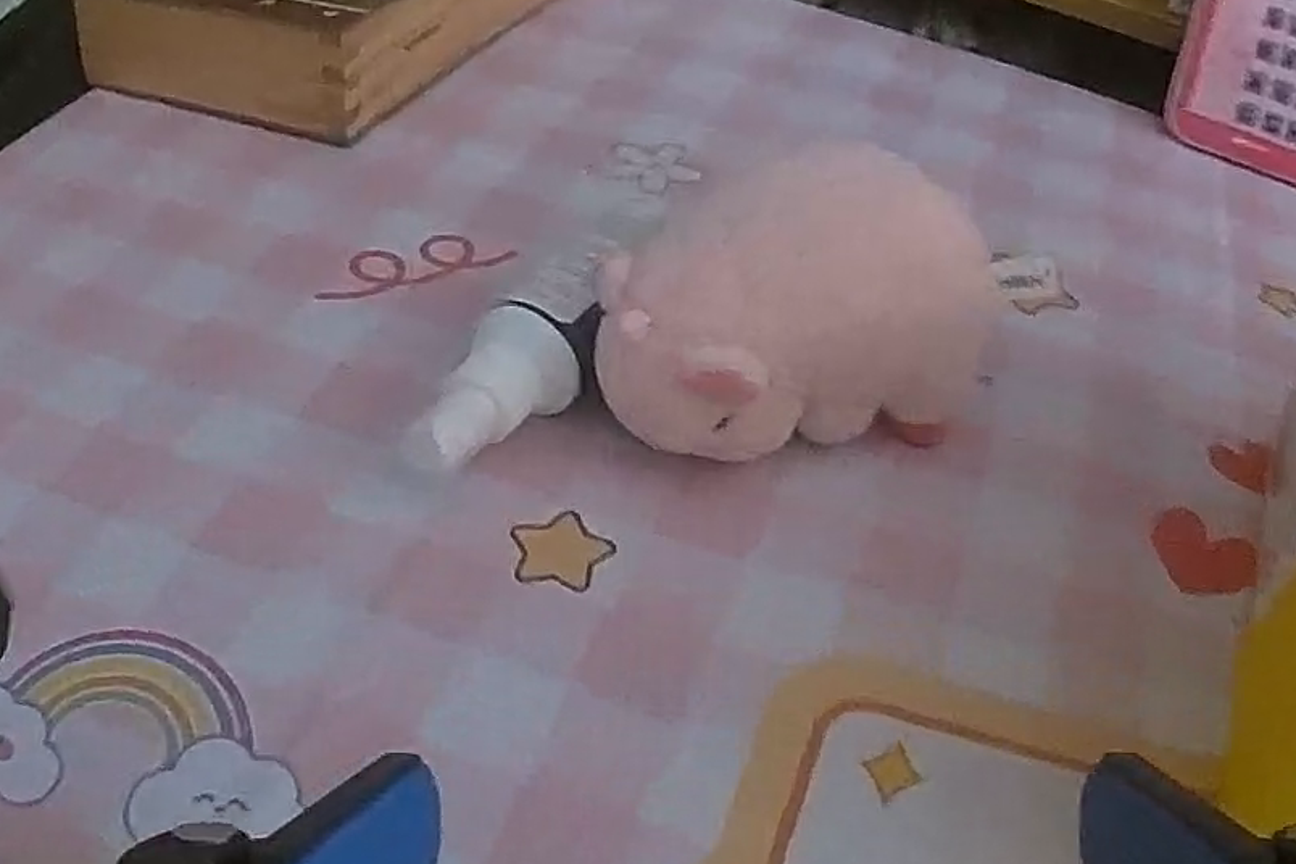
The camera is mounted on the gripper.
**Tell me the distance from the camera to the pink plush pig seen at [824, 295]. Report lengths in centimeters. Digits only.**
29.2

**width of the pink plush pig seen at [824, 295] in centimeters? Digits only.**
10.3

